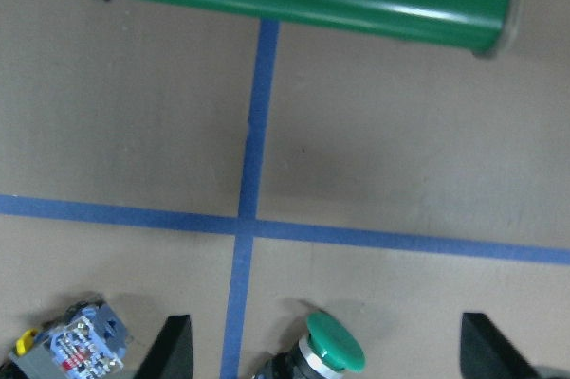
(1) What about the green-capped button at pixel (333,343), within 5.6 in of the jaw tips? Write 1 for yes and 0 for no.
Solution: 1
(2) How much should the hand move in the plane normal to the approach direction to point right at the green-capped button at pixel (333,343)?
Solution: 0.3 in to the right, 1.6 in down
